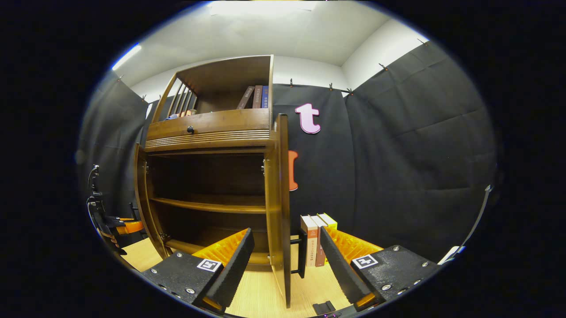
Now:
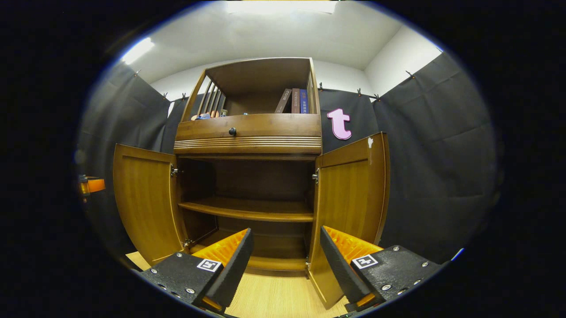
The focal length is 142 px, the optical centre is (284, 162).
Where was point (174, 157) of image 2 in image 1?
[146, 155]
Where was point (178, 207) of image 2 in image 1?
[152, 202]
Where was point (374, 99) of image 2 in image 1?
[347, 93]
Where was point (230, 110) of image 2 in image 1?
[200, 109]
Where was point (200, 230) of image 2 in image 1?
[174, 225]
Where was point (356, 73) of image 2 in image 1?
[333, 68]
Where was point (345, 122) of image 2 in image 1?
[313, 116]
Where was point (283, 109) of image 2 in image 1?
[244, 106]
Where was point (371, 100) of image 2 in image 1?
[343, 94]
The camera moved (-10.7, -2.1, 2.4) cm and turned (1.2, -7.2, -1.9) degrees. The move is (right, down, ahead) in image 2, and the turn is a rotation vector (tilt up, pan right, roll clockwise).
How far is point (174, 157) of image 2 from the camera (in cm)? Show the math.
Same point in image 1: (146, 155)
Lens distortion: too large to triangulate
Depth by eye ≈ 44.4 cm
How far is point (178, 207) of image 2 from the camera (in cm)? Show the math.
Same point in image 1: (152, 202)
Lens distortion: too large to triangulate
Depth by eye ≈ 45.7 cm
